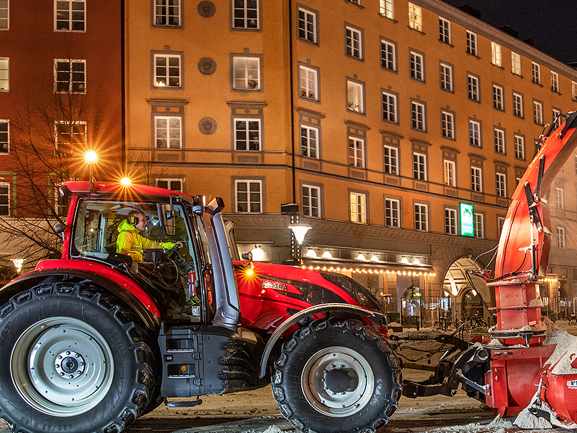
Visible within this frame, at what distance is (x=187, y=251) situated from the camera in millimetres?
8481

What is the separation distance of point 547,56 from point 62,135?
109 ft

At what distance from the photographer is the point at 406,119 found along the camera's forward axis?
37.6 meters

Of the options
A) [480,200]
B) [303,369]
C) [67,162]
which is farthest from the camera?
[480,200]

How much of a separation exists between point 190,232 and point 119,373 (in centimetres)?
163

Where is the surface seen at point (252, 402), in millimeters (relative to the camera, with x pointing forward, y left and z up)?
(12102, 550, -2911)

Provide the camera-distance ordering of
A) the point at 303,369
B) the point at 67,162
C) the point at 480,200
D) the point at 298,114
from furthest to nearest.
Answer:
the point at 480,200 > the point at 298,114 > the point at 67,162 > the point at 303,369

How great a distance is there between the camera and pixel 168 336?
8.04m

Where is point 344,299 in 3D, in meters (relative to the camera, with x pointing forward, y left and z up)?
(8.71, -0.65, -0.95)

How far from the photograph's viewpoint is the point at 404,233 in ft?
120

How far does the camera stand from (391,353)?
7853 millimetres

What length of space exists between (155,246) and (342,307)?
7.11 ft

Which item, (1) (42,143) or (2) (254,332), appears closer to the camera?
(2) (254,332)

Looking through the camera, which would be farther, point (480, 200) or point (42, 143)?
point (480, 200)

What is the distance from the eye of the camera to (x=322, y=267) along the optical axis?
32475 mm

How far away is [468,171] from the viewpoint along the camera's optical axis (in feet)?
135

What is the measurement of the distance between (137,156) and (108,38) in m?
5.11

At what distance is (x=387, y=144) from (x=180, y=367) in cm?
2944

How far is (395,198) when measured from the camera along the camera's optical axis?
36.5 m

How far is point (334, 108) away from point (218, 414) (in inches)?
964

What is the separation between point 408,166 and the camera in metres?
37.4

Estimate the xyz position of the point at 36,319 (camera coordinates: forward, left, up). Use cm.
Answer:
(803, 249, -103)
